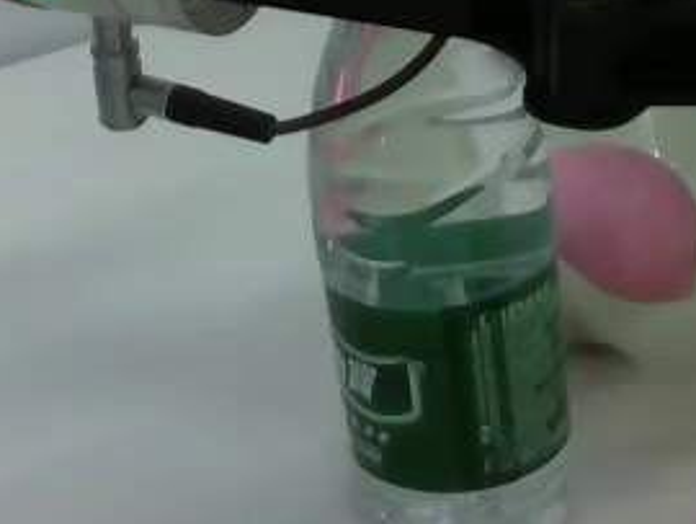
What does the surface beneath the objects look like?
The objects rest on a plain, smooth, whitish surface.

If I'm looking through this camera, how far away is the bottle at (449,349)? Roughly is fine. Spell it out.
Thirty-eight centimetres.

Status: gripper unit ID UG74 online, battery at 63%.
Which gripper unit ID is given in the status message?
The status message gives the gripper unit ID as UG74.

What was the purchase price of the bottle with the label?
The price of the bottle cannot be determined from the photo.

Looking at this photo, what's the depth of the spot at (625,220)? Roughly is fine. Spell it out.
Forty-seven centimetres.

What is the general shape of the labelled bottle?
Roughly cylindrical, narrowing towards the top.

